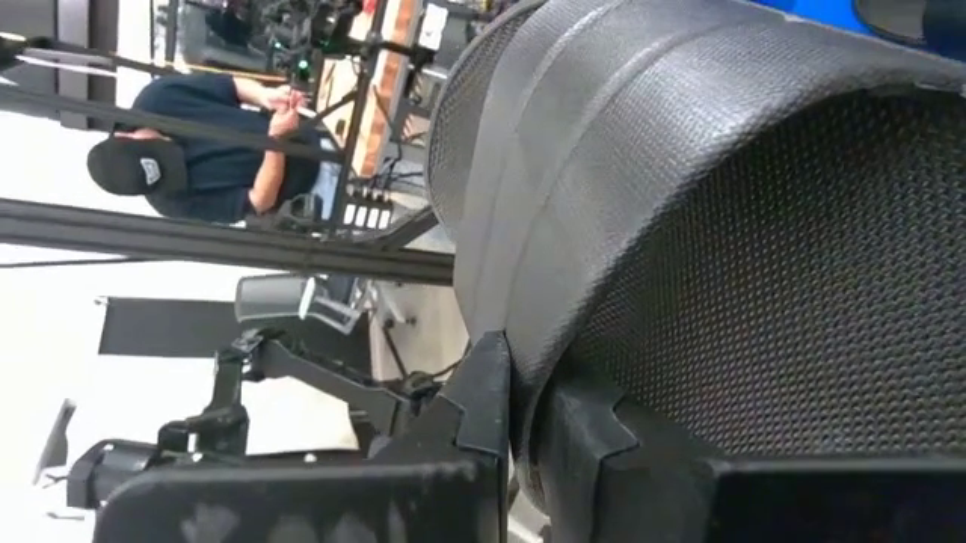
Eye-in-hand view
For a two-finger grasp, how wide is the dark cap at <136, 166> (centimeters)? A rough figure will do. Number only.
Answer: 17
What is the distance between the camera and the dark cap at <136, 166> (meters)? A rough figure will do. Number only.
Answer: 1.50
